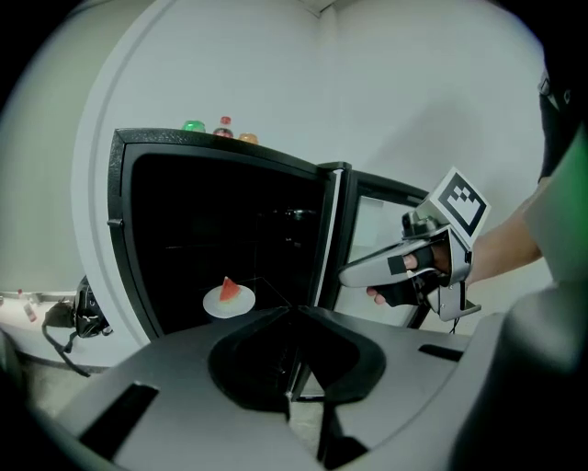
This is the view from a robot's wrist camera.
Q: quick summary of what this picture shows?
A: A fisheye wrist-camera view of dark gripper jaws in front of an open black cabinet or fridge-like box with small items in and on it, while someone's hand at the right holds a device with a black-and-white marker.
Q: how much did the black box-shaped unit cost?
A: Can't tell its price from the photo.
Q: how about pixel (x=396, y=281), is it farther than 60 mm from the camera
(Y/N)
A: Y
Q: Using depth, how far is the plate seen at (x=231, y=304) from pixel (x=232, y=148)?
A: 443 mm or so.
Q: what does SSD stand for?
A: Solid-state drive
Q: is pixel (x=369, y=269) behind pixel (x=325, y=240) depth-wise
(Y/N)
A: N
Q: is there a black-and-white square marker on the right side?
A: Yes, there's one on the handheld device.
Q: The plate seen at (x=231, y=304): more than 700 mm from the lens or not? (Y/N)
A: N
